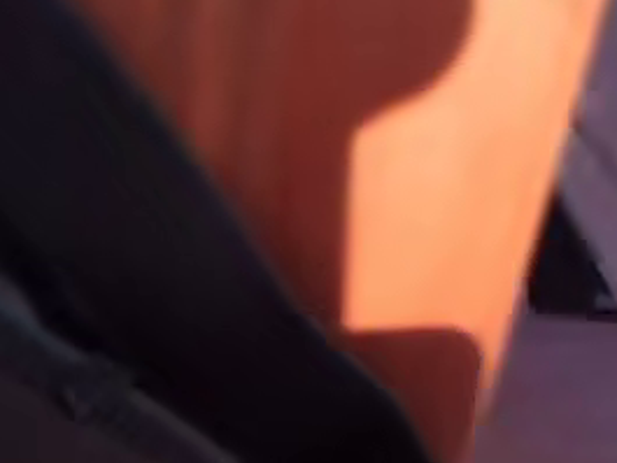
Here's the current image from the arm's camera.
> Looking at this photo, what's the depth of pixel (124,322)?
The camera is separated from pixel (124,322) by 13.5 cm.
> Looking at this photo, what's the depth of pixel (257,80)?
The camera is separated from pixel (257,80) by 13.7 cm.
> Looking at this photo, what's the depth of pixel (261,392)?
The camera is separated from pixel (261,392) by 14.2 cm.
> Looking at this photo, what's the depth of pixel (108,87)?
The camera is separated from pixel (108,87) by 12.9 cm.
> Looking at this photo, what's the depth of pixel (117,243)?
The camera is separated from pixel (117,243) by 13.4 cm.
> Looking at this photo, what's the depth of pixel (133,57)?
The camera is separated from pixel (133,57) by 13.4 cm.
